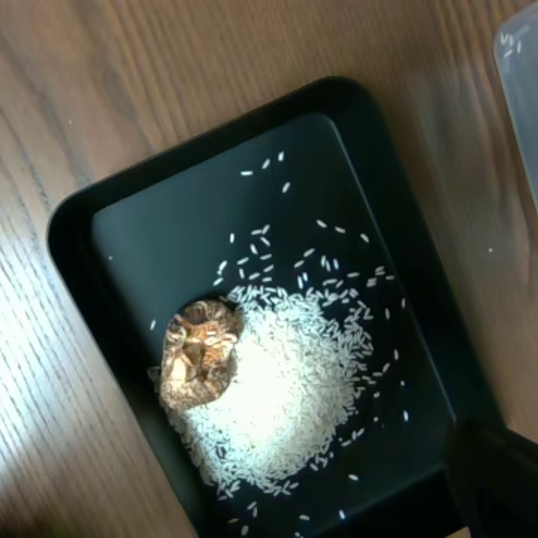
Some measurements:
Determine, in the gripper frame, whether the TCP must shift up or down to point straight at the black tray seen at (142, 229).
down
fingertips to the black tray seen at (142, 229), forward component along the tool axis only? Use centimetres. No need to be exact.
20 cm
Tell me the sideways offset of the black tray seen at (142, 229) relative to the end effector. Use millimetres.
left: 43 mm
